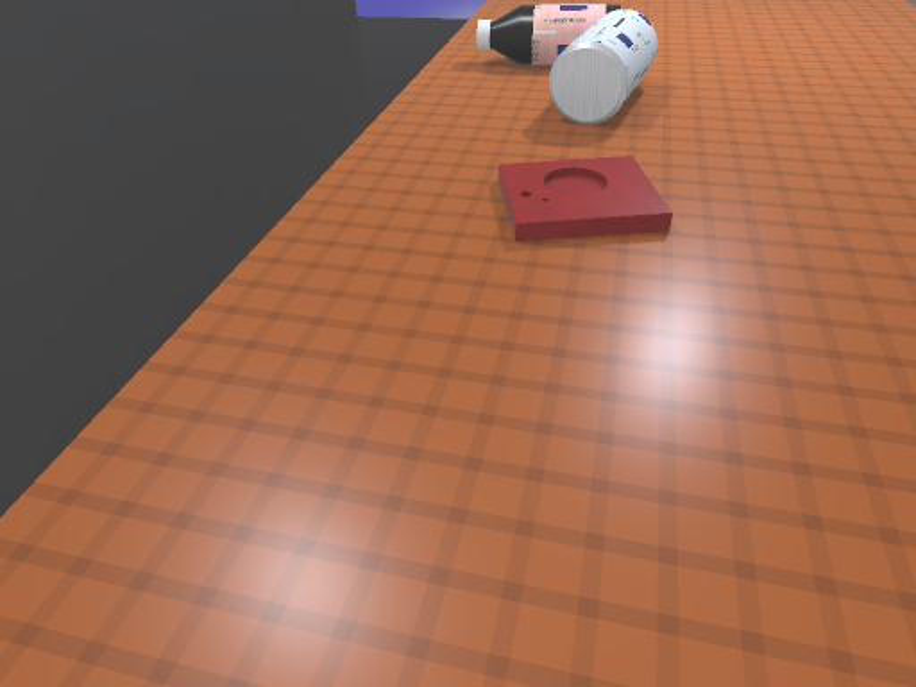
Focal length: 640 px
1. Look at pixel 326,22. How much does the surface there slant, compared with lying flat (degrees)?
90
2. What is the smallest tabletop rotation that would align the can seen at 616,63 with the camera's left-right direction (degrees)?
65
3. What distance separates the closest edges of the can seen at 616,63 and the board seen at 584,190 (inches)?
3.2
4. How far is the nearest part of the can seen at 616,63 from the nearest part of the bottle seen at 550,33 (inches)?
0.9
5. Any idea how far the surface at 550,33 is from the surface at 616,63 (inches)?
6.5
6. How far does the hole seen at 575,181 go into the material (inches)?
0.2
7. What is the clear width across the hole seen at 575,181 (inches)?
1.7
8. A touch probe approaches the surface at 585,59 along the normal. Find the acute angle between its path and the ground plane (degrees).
0
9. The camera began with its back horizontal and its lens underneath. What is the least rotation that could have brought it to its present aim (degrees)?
51
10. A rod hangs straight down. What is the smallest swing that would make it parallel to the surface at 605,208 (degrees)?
89
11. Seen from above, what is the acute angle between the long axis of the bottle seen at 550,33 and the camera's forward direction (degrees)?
80
